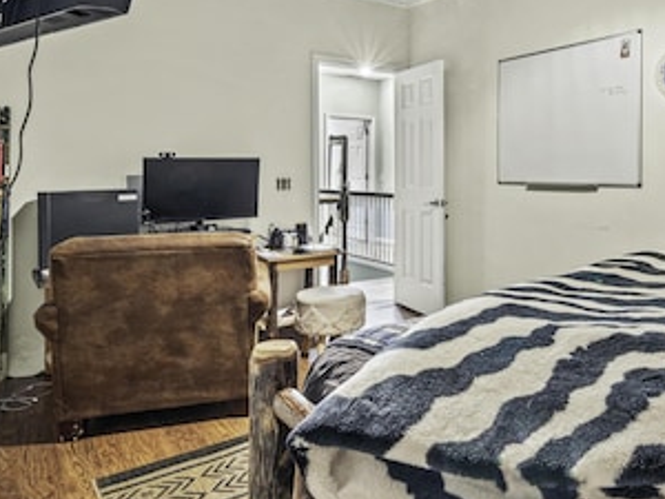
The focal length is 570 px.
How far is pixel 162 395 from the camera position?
299 cm

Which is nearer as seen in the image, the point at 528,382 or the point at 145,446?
the point at 528,382

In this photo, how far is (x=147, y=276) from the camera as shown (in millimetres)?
2832

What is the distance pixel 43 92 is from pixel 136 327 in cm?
191

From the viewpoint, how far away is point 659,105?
2.82 meters

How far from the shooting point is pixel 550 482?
56 cm

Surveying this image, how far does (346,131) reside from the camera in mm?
8810

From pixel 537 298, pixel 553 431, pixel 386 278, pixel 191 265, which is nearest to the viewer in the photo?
pixel 553 431

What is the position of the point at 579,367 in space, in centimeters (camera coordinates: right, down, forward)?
(33, 16, 73)

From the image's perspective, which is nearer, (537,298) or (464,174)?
(537,298)

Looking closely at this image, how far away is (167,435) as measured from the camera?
296cm

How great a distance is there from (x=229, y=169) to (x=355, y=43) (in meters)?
1.59

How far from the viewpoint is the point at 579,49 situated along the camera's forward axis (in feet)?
10.8

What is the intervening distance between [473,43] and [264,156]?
1840 millimetres

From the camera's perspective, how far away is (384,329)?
4.12 feet

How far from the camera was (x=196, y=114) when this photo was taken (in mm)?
4341

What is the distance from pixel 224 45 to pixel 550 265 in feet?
9.28

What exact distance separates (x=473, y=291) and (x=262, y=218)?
67.4 inches

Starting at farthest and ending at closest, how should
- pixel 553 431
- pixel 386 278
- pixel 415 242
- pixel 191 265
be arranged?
pixel 386 278 > pixel 415 242 > pixel 191 265 > pixel 553 431

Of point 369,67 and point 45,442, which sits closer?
point 45,442

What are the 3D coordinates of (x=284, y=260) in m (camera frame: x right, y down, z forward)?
(-0.24, 0.05, 3.77)

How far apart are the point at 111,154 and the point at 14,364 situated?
1347 mm

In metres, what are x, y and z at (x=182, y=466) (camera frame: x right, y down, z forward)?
(-0.54, 0.85, 2.65)
